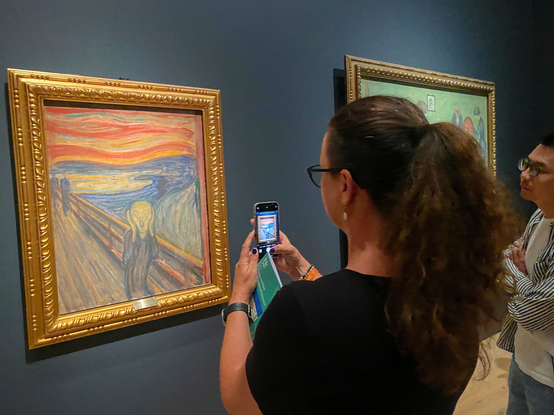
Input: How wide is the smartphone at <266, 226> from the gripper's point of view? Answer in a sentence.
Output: Edge to edge, the smartphone at <266, 226> spans 62 mm.
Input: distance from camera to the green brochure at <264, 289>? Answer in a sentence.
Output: The distance between the lens and the green brochure at <264, 289> is 956 mm.
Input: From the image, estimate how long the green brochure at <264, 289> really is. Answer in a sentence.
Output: The real-world length of the green brochure at <264, 289> comes to approximately 182 mm.
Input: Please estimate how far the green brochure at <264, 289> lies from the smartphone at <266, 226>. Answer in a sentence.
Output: A string stretched from the green brochure at <264, 289> to the smartphone at <266, 226> would measure 273 mm.
